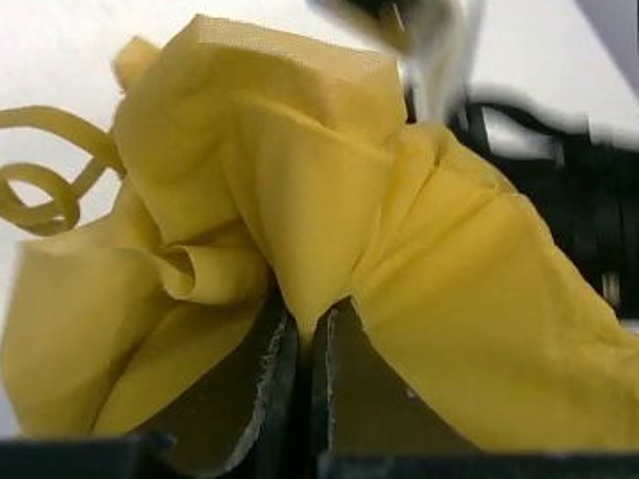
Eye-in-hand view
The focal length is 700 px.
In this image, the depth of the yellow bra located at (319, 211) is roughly 0.116 m.
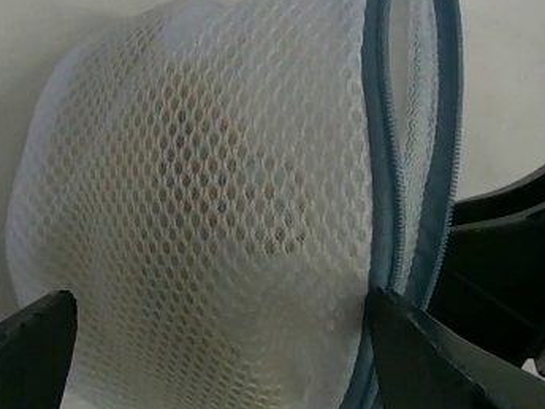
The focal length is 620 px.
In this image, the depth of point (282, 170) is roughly 0.147 m.
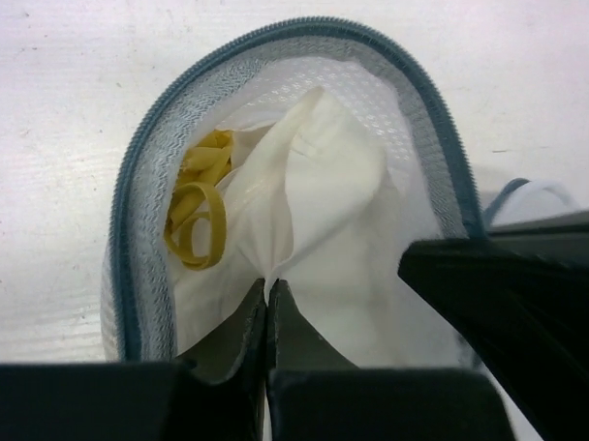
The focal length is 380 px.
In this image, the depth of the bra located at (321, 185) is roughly 0.154 m.
